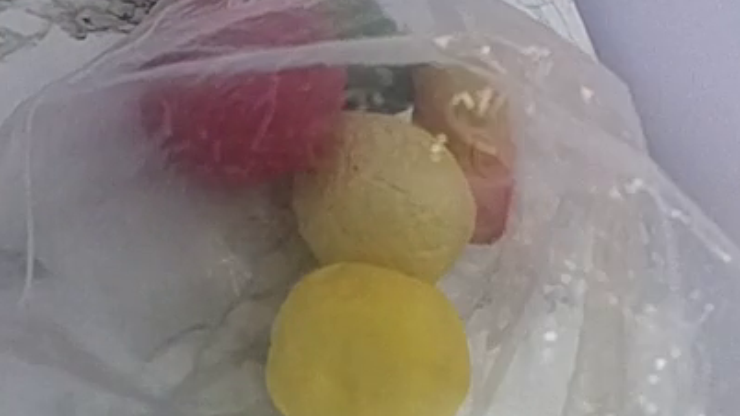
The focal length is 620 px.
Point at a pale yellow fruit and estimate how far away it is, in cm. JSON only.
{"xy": [383, 194], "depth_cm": 22.6}
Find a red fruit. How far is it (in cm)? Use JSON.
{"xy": [247, 116], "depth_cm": 22.6}
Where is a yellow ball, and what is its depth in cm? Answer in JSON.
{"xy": [369, 359], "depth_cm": 20.4}
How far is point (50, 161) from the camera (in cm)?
20.8
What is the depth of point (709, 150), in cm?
54.4
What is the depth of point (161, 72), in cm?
22.8
